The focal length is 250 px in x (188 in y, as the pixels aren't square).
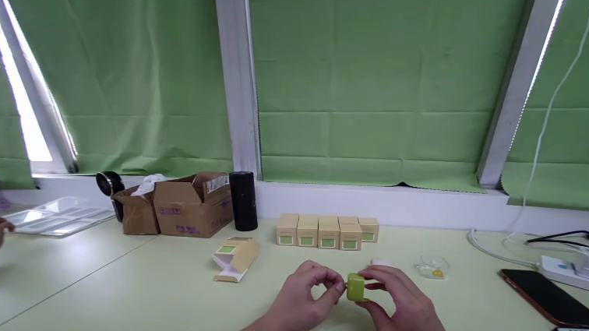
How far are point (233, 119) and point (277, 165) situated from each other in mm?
231

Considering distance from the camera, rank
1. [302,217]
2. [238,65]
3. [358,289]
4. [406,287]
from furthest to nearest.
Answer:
1. [238,65]
2. [302,217]
3. [358,289]
4. [406,287]

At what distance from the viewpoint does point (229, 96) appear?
801 millimetres

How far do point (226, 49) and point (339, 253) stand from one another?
790 millimetres

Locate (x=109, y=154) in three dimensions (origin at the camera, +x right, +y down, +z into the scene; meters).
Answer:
(-0.723, -0.051, 1.021)

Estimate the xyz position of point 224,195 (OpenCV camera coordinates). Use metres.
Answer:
(-0.207, 0.121, 0.746)

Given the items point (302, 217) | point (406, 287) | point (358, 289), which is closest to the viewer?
point (406, 287)

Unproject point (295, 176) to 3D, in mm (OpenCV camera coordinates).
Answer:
(2, 50, 841)

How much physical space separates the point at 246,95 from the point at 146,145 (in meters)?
0.465

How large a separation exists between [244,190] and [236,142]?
0.235 meters

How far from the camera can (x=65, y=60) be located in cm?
92.2

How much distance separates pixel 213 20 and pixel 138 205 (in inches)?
27.51

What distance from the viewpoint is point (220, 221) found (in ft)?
2.358

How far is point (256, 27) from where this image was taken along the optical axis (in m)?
0.777

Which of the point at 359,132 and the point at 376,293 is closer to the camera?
the point at 376,293

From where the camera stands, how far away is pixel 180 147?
92.4 centimetres

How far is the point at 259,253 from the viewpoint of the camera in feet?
1.863

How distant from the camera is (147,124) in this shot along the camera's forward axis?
91.9 centimetres

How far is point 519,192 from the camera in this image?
65.7cm

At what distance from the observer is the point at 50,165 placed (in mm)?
1094

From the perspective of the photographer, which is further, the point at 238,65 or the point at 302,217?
the point at 238,65

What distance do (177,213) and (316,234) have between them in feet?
1.225
